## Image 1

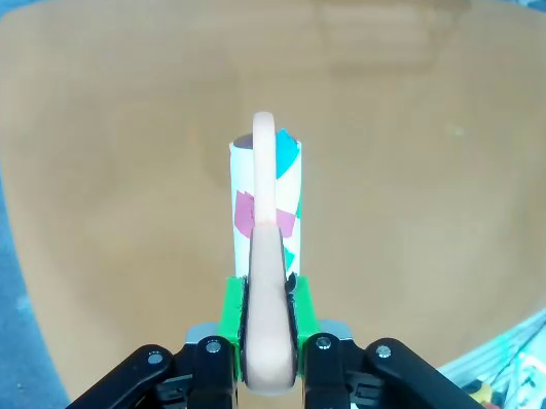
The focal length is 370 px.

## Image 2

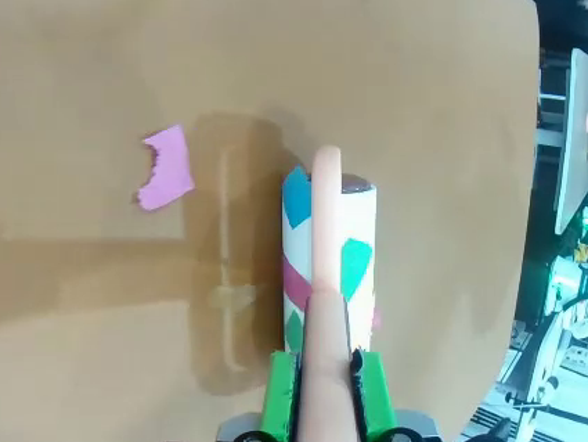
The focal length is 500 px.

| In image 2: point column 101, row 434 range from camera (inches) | 7.0 |
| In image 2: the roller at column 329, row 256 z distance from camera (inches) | 6.7 |
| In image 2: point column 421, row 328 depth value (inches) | 16.5 |
